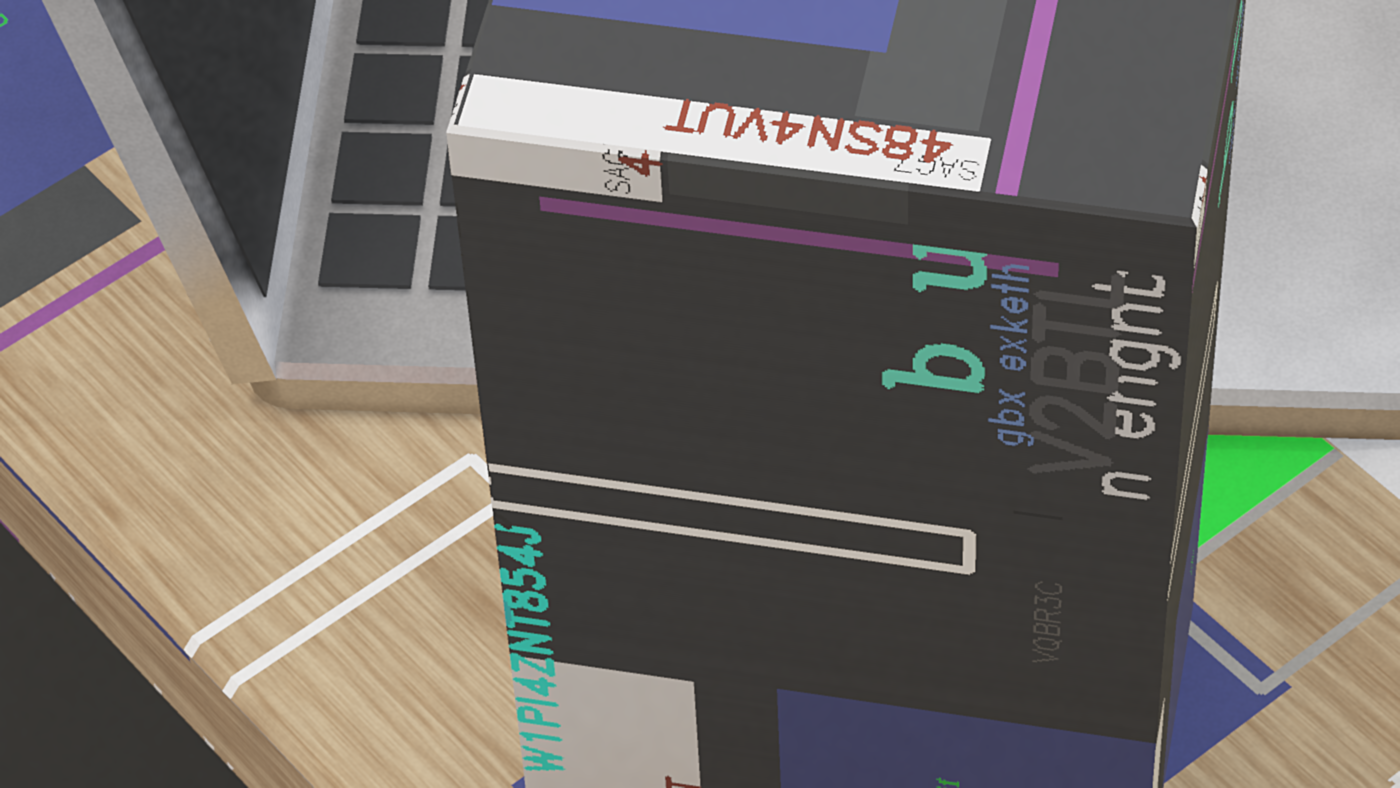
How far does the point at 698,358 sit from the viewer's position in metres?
0.588

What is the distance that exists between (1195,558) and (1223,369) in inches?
1.83

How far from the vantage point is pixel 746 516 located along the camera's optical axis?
2.012 ft

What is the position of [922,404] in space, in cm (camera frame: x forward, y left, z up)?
(58.6, -3.0, -0.1)

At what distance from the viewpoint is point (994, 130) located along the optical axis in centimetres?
55.8

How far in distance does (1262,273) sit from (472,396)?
136mm

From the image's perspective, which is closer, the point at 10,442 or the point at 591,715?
the point at 591,715

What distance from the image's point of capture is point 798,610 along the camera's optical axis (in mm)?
628

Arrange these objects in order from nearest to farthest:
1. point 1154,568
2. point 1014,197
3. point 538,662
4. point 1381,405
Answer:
point 1014,197 < point 1154,568 < point 538,662 < point 1381,405

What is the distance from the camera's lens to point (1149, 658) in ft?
2.035

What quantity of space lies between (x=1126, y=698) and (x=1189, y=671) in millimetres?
76

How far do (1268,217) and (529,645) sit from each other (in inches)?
6.76

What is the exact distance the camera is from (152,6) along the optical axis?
69.1 cm

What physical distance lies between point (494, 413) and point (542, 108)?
59mm

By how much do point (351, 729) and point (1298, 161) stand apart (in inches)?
7.61

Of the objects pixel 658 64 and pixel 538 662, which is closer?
pixel 658 64

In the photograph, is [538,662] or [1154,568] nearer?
[1154,568]

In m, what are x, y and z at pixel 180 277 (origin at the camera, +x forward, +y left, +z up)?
(0.717, 0.085, 0.019)

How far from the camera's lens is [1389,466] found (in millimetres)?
728

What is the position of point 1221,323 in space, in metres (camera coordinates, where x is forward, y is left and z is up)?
(0.733, -0.088, 0.012)

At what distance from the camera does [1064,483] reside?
1.945 ft

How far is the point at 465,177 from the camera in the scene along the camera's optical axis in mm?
568

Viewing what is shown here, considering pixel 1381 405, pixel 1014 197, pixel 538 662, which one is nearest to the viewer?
pixel 1014 197
